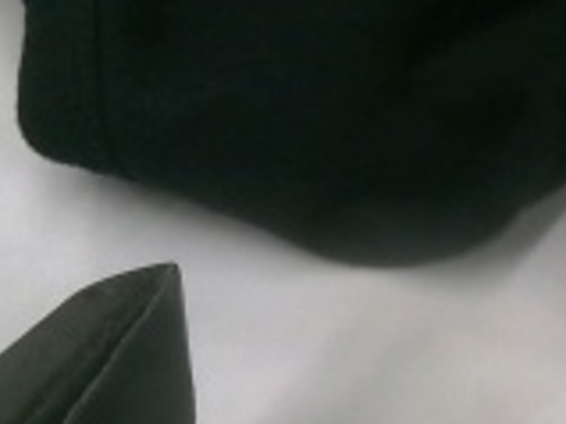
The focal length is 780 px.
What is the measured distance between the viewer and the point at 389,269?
0.504ft

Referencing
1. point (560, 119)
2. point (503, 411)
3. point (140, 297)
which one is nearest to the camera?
point (140, 297)

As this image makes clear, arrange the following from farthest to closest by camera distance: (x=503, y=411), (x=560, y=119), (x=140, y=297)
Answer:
(x=560, y=119), (x=503, y=411), (x=140, y=297)

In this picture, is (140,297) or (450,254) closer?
(140,297)

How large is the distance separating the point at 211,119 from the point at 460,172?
5.0 centimetres

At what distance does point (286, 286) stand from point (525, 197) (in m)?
0.053

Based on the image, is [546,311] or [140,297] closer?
[140,297]

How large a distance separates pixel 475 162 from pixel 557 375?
1.82 inches

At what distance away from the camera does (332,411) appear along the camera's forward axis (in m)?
0.140

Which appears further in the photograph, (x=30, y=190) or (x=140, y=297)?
(x=30, y=190)

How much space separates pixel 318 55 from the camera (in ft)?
0.487

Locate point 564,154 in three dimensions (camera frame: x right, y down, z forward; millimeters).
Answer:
(60, -13, 160)

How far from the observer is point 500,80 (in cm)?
16.1

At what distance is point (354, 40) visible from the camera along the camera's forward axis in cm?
15.1

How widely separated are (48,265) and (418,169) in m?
0.072

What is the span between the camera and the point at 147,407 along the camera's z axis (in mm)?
85

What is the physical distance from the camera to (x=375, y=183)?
149 mm

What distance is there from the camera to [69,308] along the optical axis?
0.288 ft

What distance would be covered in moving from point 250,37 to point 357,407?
2.85 inches

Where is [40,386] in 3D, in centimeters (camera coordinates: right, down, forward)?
(-2.1, 1.5, 7.1)

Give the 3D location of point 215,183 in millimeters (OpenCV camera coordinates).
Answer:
(-12, -5, 148)

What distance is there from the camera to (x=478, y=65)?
0.532 feet

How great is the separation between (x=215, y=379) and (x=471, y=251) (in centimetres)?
5.7
